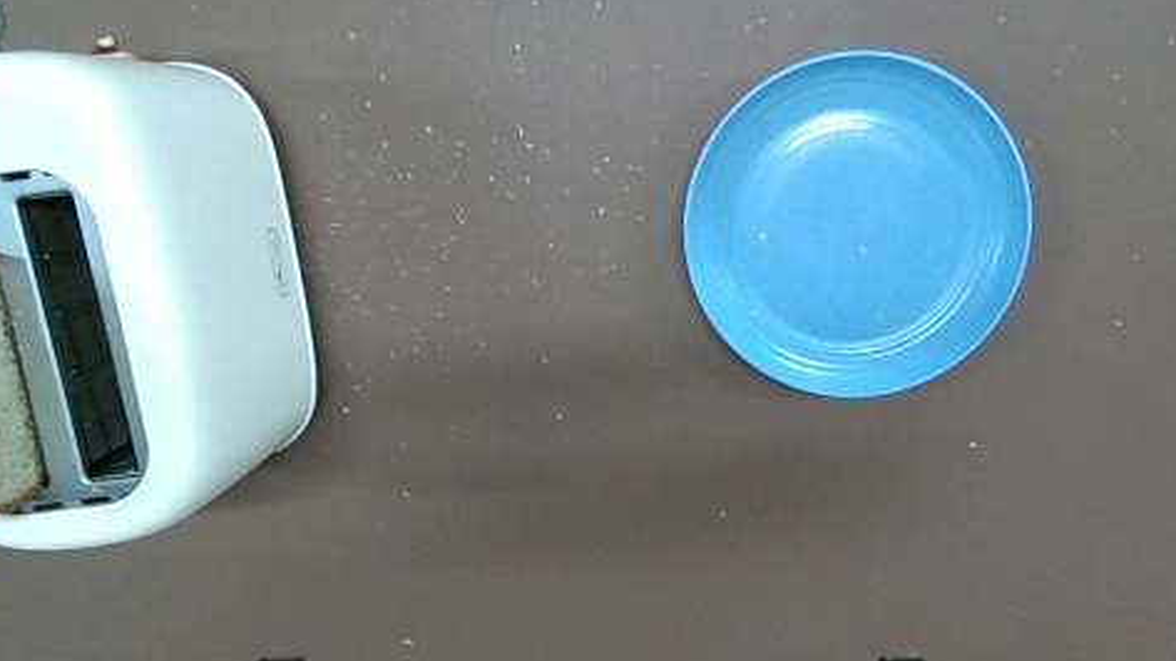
the plate near x=856, y=227 width, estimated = 0.197 meters
distance between the toaster near x=115, y=177 and the plate near x=856, y=227 = 0.381 meters
farther target (the toaster, the plate near x=856, y=227) = the plate
